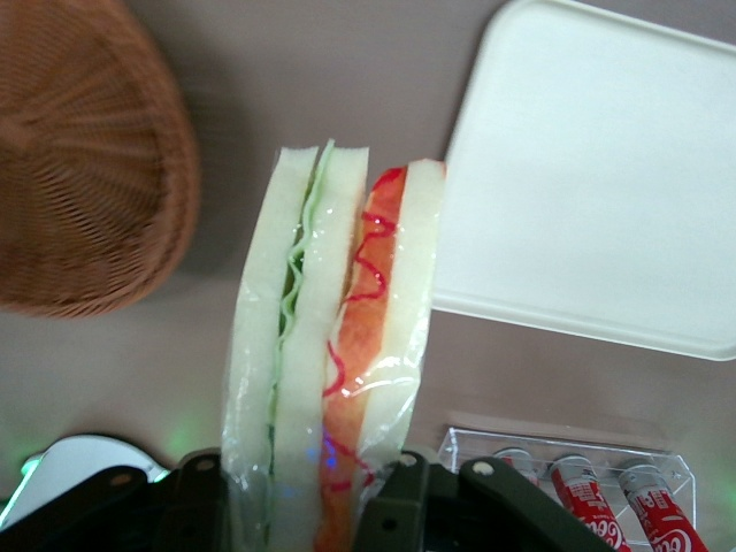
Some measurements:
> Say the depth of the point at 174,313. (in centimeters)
45.2 cm
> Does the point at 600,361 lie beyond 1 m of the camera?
nope
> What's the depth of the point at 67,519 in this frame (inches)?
3.7 in
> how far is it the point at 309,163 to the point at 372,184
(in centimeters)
24.7 cm
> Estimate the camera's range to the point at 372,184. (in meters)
0.372 m
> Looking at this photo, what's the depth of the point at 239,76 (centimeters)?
33.3 cm
